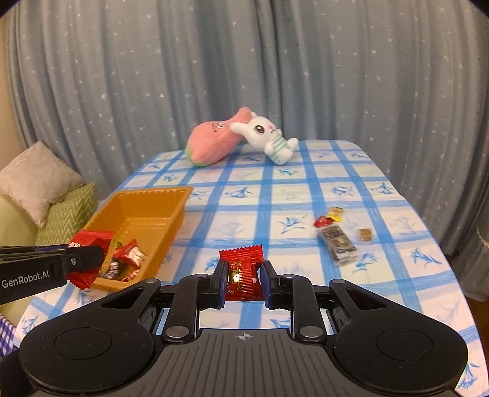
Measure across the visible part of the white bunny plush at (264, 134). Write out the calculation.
Physical size ≈ 15.5 cm
Endpoints: (248, 122), (292, 155)
Size in the image = √((292 − 248)² + (155 − 122)²) = 55 px
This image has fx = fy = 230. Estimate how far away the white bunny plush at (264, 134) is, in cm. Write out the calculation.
Depth = focal length × physical size ÷ size in the image = 230 × 15.5 ÷ 55 = 64.8 cm
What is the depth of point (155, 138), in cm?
94.0
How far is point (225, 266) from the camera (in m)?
0.129
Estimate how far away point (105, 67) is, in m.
0.736
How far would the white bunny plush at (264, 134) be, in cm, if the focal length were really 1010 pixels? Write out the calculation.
Depth = focal length × physical size ÷ size in the image = 1010 × 15.5 ÷ 55 = 284.6 cm
